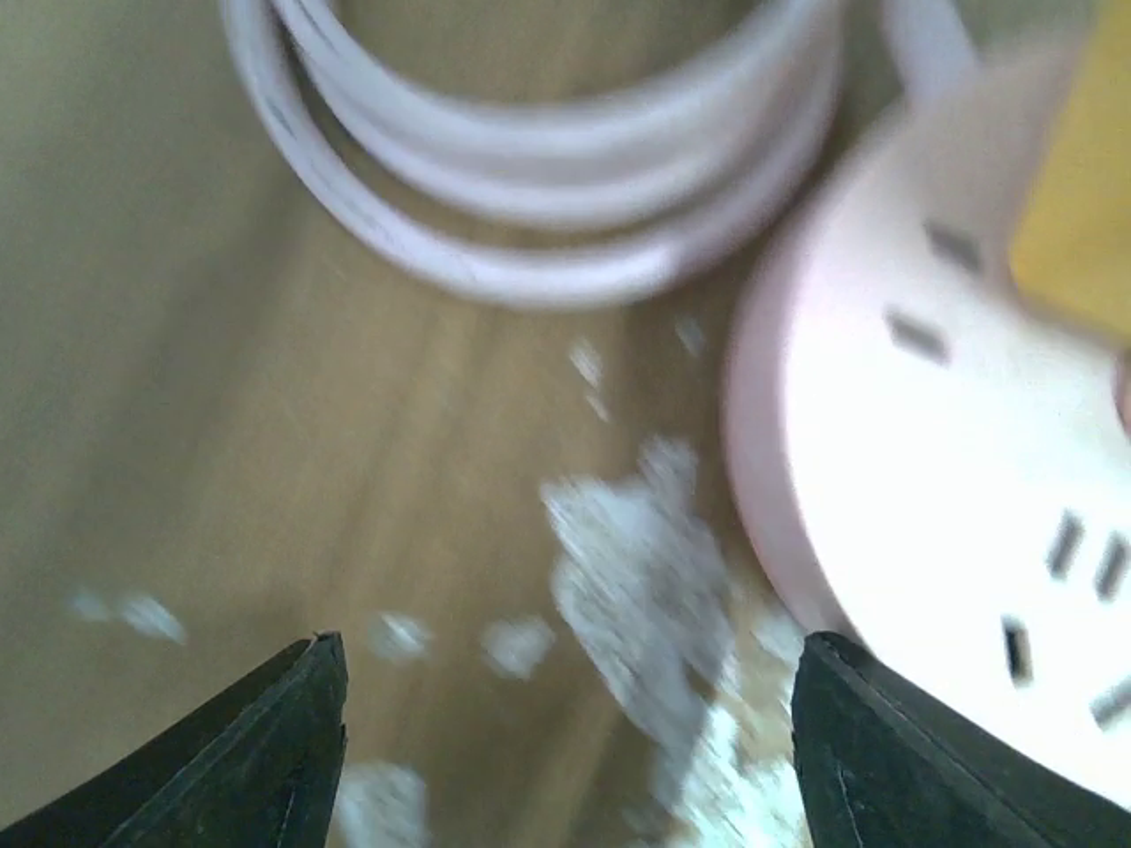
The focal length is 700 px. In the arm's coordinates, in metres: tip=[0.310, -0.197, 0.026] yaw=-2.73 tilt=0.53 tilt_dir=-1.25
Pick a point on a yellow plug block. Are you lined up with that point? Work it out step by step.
Yellow plug block: pixel (1070, 251)
Where the gripper would land: (562, 652)
Offset right in the image: about 0.054 m
Offset up in the image: about 0.052 m
Image right, in the arm's axes = (cos(yaw), sin(yaw)) = (cos(-2.73), sin(-2.73)) = (-0.916, -0.400)
Image up, in the arm's axes = (-sin(yaw), cos(yaw)) = (0.400, -0.916)
Move = offset right * image right + offset up * image up = 0.054 * (-0.916, -0.400) + 0.052 * (0.400, -0.916) = (-0.029, -0.069) m
Target = tip + move = (0.310, -0.197) + (-0.029, -0.069) = (0.281, -0.266) m
Length of the move = sqrt((-0.029)^2 + (-0.069)^2) = 0.075 m
Lined up (within 0.02 m)? 0.075 >= 0.02, so no
